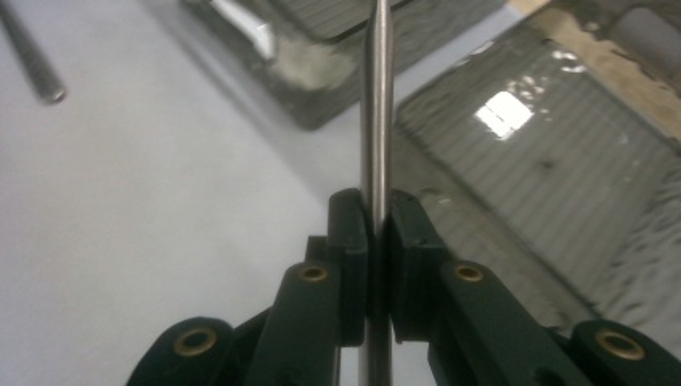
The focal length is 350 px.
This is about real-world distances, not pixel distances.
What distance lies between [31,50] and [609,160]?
412 millimetres

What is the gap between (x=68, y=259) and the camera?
0.173 m

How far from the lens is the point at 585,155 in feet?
0.885

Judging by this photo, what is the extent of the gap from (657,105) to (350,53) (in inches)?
11.23

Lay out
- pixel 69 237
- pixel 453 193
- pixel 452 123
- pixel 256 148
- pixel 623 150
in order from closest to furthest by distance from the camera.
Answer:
1. pixel 453 193
2. pixel 69 237
3. pixel 256 148
4. pixel 452 123
5. pixel 623 150

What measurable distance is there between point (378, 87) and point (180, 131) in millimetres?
171

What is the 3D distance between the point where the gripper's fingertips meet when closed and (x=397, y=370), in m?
0.112

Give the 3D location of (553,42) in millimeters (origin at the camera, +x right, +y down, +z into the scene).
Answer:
(195, -137, 316)

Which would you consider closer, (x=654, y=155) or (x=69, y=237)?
(x=69, y=237)

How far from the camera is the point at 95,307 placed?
0.167 metres

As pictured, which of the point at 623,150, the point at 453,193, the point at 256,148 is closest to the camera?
the point at 453,193

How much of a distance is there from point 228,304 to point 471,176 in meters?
0.174

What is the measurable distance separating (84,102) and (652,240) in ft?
1.198

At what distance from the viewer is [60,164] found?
0.629 ft

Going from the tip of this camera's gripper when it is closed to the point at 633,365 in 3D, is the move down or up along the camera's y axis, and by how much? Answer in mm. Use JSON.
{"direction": "down", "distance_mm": 18}

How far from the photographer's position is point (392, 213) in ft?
0.281

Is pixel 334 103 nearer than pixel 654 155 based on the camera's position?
Yes

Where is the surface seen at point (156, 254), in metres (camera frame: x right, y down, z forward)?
(-0.096, 0.032, 0.182)

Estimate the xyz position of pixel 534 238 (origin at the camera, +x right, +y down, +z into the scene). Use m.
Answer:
(0.128, 0.030, 0.229)

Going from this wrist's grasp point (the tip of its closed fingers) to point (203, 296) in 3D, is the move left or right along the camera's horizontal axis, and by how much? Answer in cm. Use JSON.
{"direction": "left", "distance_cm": 7.9}

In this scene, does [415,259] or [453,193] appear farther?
[453,193]

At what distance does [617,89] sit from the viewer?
307mm

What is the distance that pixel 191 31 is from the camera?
24.8 cm

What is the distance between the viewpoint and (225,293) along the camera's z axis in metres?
0.181

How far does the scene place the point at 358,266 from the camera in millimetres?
74

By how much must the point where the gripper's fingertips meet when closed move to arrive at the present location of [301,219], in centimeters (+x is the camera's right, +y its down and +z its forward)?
(-3.2, 0.9, 9.3)

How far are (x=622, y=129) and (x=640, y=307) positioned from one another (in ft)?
0.572
